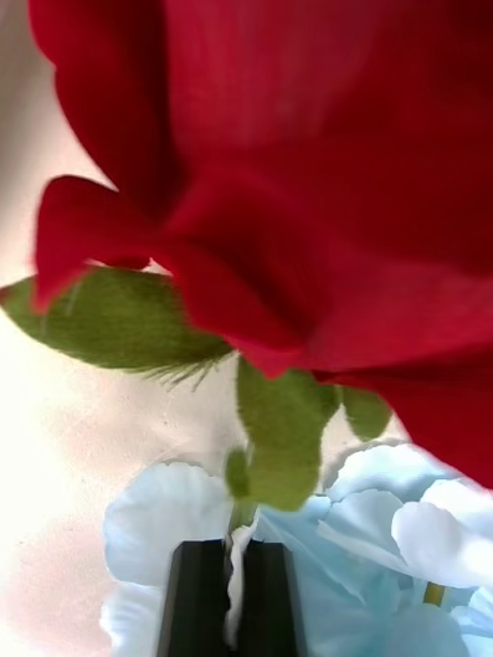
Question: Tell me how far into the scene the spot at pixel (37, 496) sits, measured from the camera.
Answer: Close to 12.1 cm.

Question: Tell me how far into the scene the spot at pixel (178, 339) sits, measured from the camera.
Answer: Close to 10.0 cm.

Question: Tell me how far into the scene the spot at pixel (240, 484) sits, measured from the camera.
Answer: Close to 11.5 cm.

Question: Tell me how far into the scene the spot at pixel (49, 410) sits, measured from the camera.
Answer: Close to 11.1 cm.

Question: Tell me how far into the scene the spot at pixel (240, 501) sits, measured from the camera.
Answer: Close to 11.6 cm.

